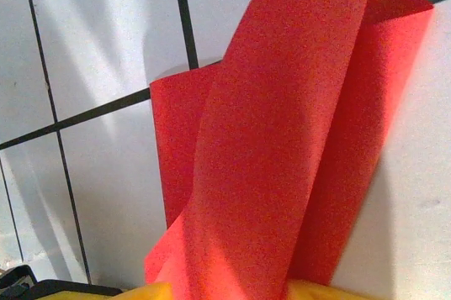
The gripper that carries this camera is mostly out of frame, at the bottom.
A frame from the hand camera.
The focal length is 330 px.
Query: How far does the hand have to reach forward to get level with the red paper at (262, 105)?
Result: 1.3 centimetres ahead.
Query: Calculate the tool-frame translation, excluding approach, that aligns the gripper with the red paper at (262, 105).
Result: Go 0.8 centimetres to the right and 5.1 centimetres up.
